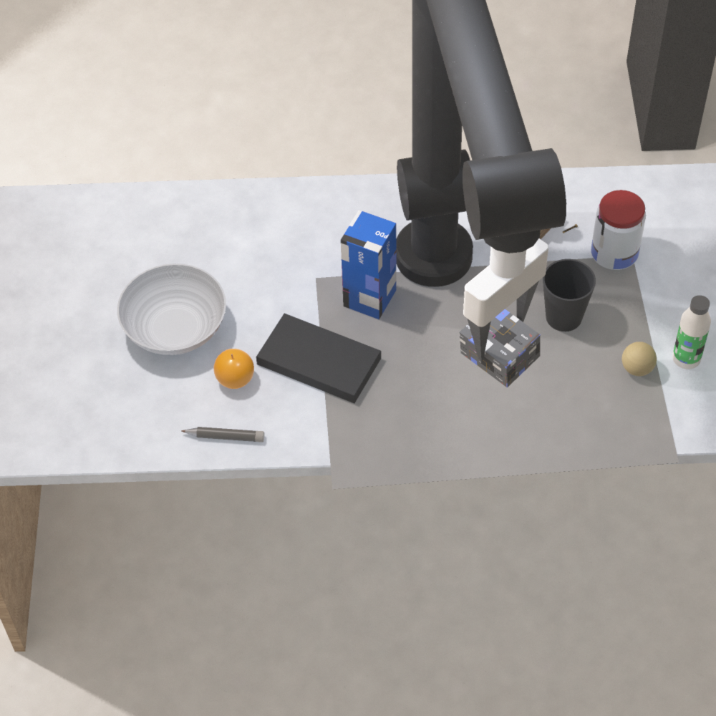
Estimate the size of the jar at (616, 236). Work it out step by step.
Actual size ≈ 14.0 cm
Endpoints: (612, 269), (624, 191)
Apparent size = sqrt((624 - 612)^2 + (269 - 191)^2) = 79 px
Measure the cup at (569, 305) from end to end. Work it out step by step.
Actual size ≈ 12.1 cm
Endpoints: (569, 259), (569, 331)
Apparent size = 331 - 259 = 72 px
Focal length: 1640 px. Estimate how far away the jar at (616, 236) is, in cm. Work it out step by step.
Depth = focal length * actual size / apparent size = 1640 * 14.0 / 79 = 290.6 cm
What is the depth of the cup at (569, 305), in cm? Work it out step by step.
Depth = focal length * actual size / apparent size = 1640 * 12.1 / 72 = 275.6 cm
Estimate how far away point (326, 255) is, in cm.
287.6
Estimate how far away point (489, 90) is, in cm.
214.6
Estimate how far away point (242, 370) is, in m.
2.674
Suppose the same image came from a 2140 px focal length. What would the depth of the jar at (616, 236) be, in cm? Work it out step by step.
Depth = focal length * actual size / apparent size = 2140 * 14.0 / 79 = 379.2 cm
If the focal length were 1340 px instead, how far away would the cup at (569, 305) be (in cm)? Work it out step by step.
Depth = focal length * actual size / apparent size = 1340 * 12.1 / 72 = 225.2 cm
